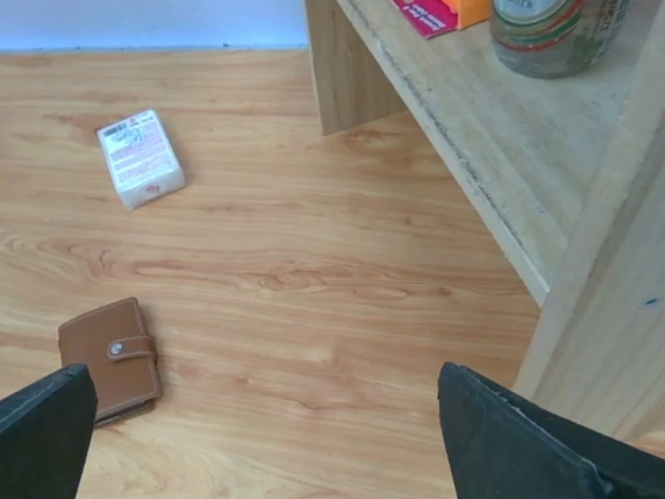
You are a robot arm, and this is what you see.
Q: How big is the sideways gap from the hand to the brown cover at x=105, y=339, and which way? In cm, please.
A: left 13.3
Q: How far forward of the tool tip is the brown cover, along the tool axis? In cm, please.
A: 21.7
